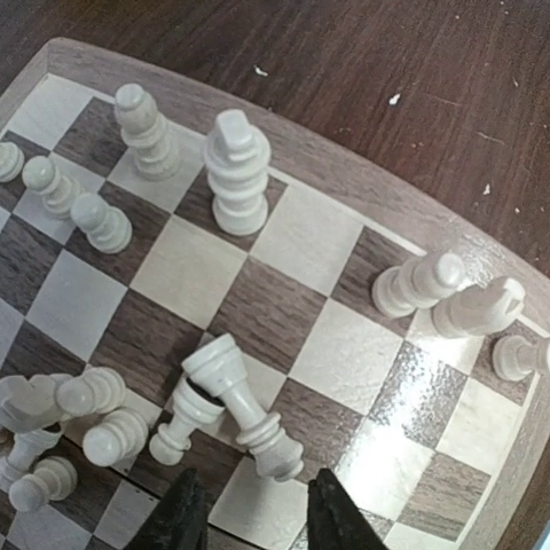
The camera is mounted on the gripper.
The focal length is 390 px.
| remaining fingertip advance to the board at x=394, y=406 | 32 millimetres |
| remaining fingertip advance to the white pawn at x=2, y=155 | 70 millimetres |
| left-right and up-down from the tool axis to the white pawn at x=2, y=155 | left: 101 millimetres, up: 83 millimetres |
